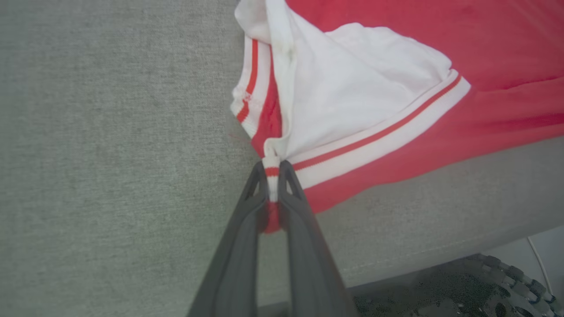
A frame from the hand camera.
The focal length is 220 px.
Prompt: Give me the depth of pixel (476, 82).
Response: 16.9 centimeters

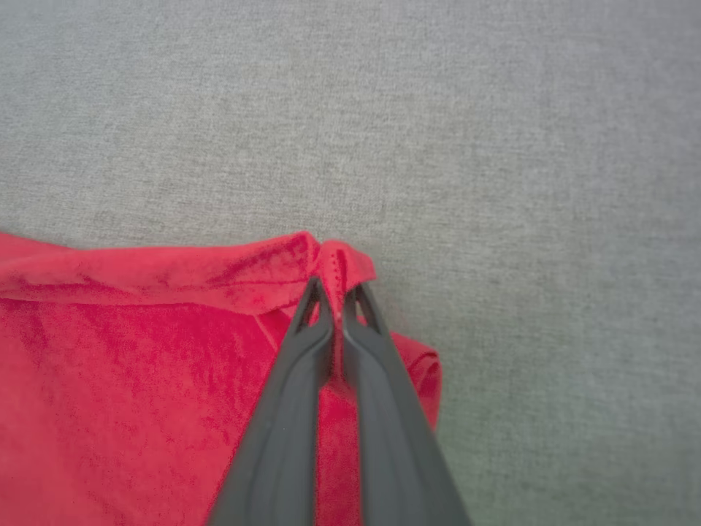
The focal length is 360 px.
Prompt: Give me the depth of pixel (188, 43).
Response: 20.4 centimeters

